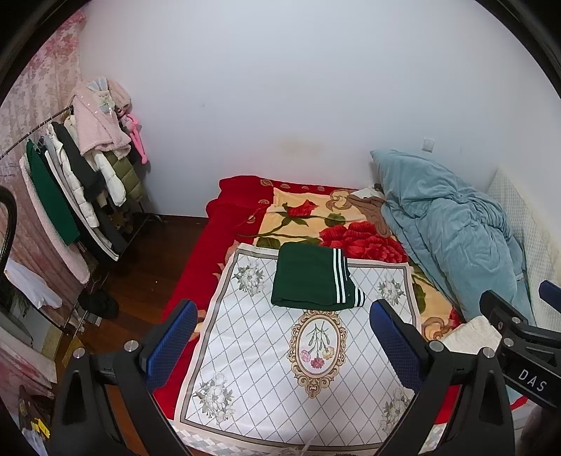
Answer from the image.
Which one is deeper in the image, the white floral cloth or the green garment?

the green garment

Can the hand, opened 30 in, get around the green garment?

yes

